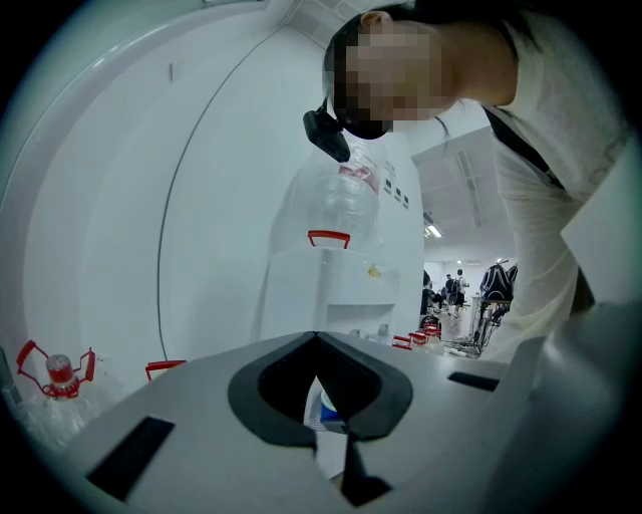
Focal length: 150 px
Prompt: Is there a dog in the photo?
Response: No, there is no dog in view.

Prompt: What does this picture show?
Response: A fisheye view over a gripper shows a person in a white top leaning in beside a white water dispenser with a large clear bottle on top.

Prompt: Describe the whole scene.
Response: A wide-angle camera looks over a grey gripper with black jaws toward a white water dispenser topped by a large clear bottle, set against a white wall. A person in a white top, whose face is pixelated, leans in from the upper right, and clear bottles with red handles stand nearby. In the background is a bright room with more people and equipment.

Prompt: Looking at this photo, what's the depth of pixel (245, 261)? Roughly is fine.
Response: around 428 millimetres

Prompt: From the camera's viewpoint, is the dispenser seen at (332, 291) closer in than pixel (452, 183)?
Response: yep

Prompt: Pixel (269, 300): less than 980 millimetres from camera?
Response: yep

